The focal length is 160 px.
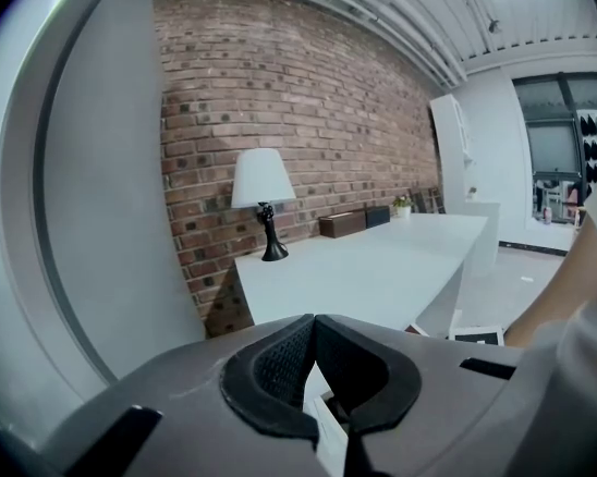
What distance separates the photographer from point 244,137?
1.956 ft

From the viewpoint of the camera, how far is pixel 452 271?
282 mm

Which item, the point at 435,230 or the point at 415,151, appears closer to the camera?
the point at 435,230

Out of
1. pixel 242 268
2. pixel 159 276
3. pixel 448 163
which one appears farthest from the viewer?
pixel 448 163

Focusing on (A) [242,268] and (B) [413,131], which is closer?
(A) [242,268]

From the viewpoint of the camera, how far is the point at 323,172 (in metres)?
0.774

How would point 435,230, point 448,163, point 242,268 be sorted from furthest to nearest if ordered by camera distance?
1. point 448,163
2. point 435,230
3. point 242,268

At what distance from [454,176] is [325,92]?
1525mm

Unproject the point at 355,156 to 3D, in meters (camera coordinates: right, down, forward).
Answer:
(0.322, -0.471, 0.848)

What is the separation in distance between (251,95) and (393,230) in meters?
0.882

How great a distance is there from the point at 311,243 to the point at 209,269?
0.428 metres

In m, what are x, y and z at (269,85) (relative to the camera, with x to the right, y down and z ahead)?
(-0.144, -0.698, 0.589)

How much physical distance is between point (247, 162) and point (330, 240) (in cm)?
44.0

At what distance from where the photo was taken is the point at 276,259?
21.74 inches

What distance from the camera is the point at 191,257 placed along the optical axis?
57.9 cm

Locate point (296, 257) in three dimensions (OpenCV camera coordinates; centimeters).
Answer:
(-0.6, 6.4, 55.1)

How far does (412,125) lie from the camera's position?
108.2 cm

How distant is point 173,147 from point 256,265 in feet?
1.758

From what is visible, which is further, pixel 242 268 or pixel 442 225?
pixel 442 225

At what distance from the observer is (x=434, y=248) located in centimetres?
41.6

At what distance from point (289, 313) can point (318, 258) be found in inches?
10.09

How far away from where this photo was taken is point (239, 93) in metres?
0.546

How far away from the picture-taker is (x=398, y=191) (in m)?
1.061
